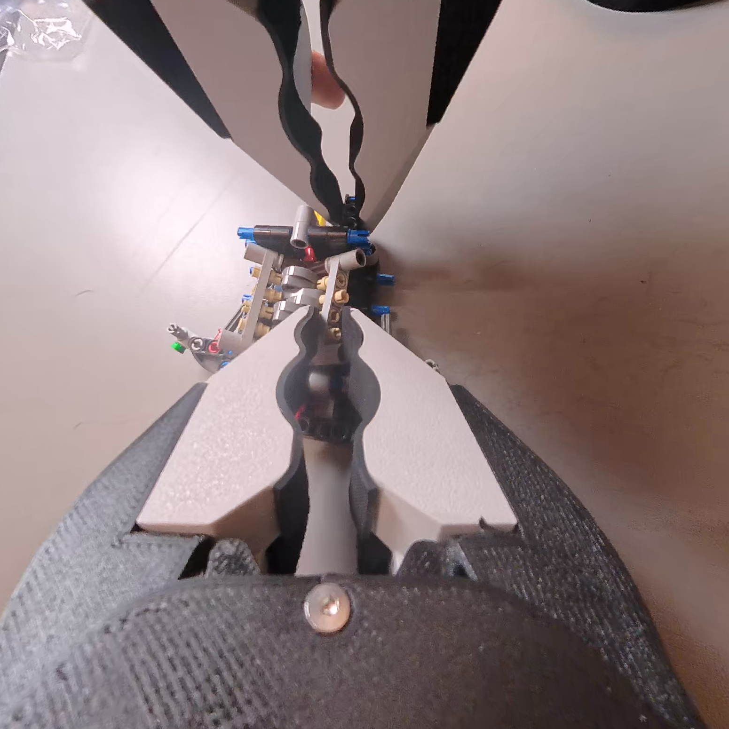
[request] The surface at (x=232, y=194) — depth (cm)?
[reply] 20.6
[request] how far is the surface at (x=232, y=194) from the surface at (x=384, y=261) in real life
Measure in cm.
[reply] 10.0
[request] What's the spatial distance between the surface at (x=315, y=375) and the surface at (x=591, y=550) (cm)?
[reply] 10.2
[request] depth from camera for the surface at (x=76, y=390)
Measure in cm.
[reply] 18.4
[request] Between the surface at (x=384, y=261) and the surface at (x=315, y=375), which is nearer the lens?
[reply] surface at (x=315, y=375)
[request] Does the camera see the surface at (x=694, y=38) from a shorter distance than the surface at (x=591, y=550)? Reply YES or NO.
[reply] NO
